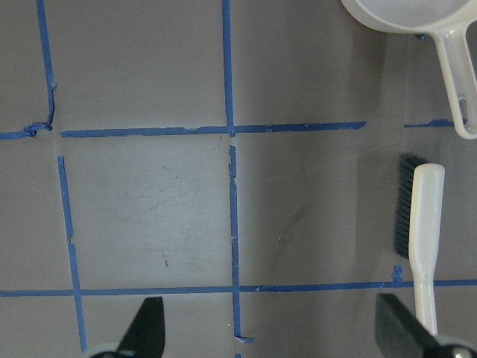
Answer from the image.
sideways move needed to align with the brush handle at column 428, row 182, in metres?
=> Maybe 0.221 metres right.
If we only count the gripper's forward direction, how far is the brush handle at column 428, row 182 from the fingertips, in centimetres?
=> Something like 28.1 centimetres.
